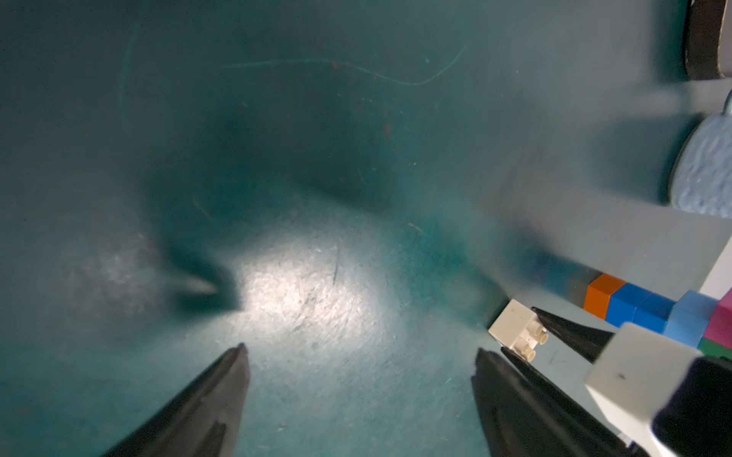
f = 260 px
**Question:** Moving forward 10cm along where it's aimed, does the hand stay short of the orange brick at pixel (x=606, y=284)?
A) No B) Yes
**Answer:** B

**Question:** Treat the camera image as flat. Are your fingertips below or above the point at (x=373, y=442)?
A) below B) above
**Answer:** B

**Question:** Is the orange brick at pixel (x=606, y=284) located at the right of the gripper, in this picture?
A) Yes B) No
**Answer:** A

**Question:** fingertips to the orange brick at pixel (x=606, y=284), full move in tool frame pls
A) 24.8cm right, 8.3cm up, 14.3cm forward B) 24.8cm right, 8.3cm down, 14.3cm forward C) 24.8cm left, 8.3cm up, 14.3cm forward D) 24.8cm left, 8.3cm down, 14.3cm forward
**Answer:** B

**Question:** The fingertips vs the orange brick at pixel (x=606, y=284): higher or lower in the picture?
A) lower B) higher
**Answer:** A

